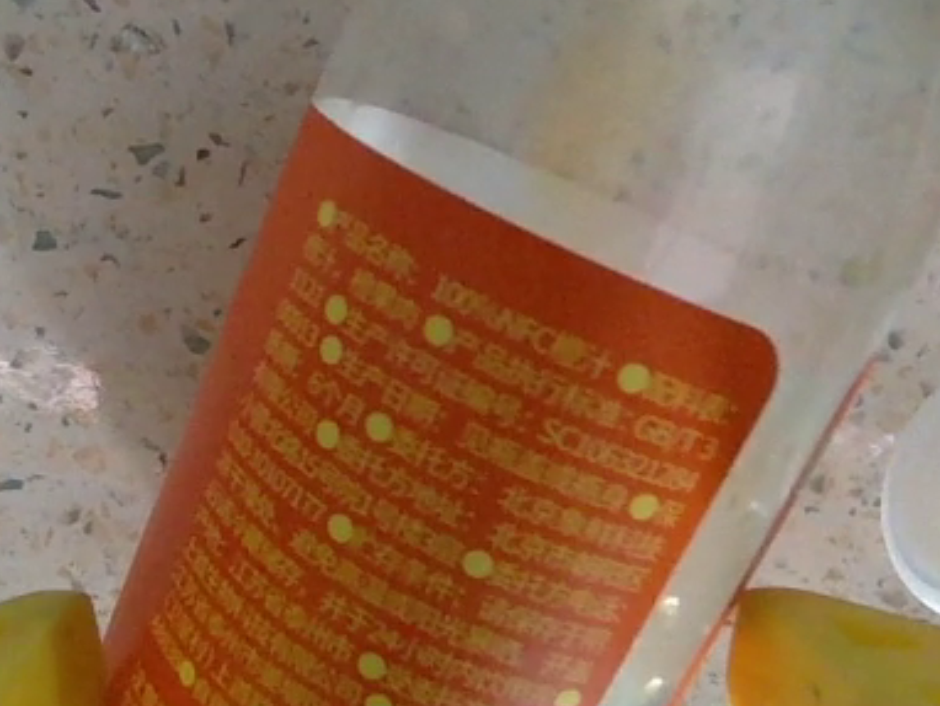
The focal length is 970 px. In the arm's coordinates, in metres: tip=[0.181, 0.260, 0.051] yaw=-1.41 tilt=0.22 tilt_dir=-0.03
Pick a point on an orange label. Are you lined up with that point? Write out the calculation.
Orange label: pixel (463, 441)
Where the gripper would land: (414, 638)
Error right in the picture ≈ 0.003 m
Error up in the picture ≈ 0.028 m
Picture right, in the arm's axes = (cos(yaw), sin(yaw)) = (cos(-1.41), sin(-1.41)) = (0.160, -0.987)
Picture up, in the arm's axes = (-sin(yaw), cos(yaw)) = (0.987, 0.160)
Move = error right * picture right + error up * picture up = 0.003 * (0.160, -0.987) + 0.028 * (0.987, 0.160) = (0.028, 0.002) m
Goal = tip + move = (0.181, 0.260) + (0.028, 0.002) = (0.209, 0.262) m
Distance to move = sqrt(0.028^2 + 0.002^2) = 0.028 m
Lined up (within 0.02 m)? 0.028 >= 0.02, so no
